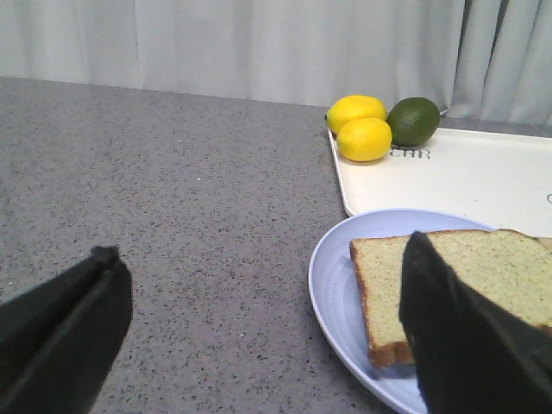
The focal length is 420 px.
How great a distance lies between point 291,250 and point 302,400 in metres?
0.145

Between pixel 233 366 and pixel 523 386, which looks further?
pixel 233 366

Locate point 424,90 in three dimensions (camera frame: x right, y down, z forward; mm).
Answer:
(252, -165, 724)

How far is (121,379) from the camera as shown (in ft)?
0.891

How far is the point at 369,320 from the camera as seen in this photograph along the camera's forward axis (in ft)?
0.924

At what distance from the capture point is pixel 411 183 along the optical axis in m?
0.520

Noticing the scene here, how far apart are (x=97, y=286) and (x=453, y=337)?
70 millimetres

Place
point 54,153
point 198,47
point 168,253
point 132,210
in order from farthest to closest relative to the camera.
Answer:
point 198,47, point 54,153, point 132,210, point 168,253

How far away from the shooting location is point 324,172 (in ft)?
1.738

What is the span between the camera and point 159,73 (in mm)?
704

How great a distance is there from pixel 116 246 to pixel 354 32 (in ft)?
1.610

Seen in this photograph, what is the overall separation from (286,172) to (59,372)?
45.5cm

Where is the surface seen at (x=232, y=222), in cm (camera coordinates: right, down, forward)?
(-4.4, 3.5, 42.3)

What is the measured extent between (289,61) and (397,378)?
53.7cm

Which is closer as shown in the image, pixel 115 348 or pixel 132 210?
pixel 115 348

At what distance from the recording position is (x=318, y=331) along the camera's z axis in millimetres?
317

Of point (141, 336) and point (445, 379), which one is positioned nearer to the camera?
point (445, 379)

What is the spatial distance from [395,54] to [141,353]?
59.1cm

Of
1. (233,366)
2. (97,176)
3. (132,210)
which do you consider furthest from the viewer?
(97,176)

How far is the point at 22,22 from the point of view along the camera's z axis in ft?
2.195

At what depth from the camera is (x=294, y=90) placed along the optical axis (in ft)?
2.373

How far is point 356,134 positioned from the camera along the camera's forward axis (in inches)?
20.80

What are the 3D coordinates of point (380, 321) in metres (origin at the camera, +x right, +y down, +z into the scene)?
(0.069, 0.088, 0.281)
